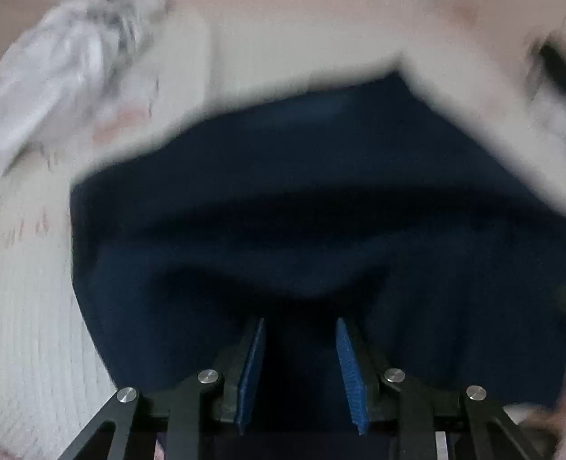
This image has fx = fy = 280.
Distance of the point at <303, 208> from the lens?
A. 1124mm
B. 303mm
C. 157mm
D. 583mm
C. 157mm

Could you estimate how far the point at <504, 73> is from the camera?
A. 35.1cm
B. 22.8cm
A. 35.1cm

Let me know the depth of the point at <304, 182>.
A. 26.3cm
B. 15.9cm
B. 15.9cm

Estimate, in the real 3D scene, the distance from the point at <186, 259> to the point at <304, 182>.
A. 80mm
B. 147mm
A. 80mm

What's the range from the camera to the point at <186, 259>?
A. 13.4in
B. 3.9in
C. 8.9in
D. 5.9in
D. 5.9in

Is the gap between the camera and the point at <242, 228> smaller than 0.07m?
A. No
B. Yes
A. No

